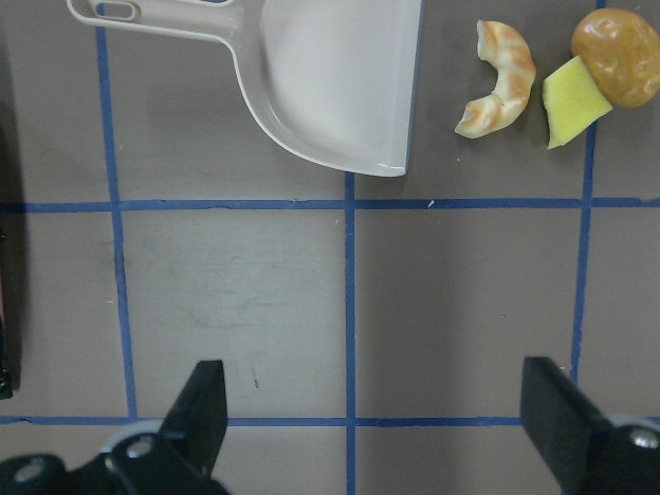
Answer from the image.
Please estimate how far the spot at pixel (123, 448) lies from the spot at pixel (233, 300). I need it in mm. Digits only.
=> 428
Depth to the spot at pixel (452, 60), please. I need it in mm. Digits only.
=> 476
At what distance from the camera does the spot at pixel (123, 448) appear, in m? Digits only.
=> 0.096
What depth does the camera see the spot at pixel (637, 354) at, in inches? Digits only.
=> 20.3
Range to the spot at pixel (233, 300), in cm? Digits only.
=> 51.9
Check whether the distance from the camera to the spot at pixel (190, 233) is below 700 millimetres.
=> Yep.
